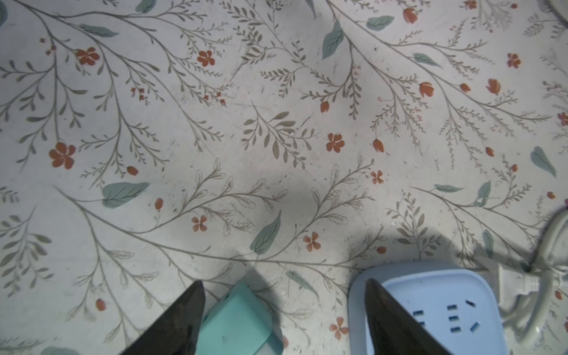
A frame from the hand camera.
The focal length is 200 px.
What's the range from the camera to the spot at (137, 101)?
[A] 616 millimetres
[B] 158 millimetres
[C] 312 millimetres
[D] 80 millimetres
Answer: [B]
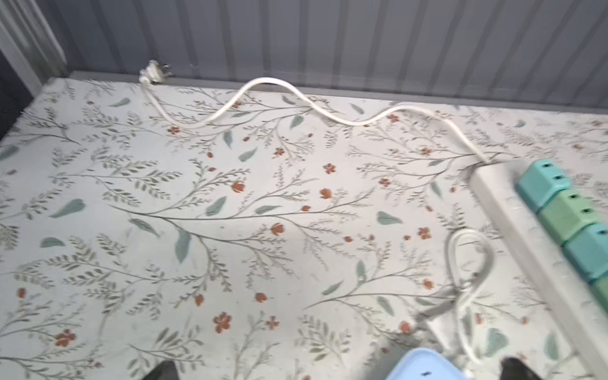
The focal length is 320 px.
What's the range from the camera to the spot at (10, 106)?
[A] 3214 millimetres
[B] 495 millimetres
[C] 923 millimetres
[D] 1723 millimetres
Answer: [B]
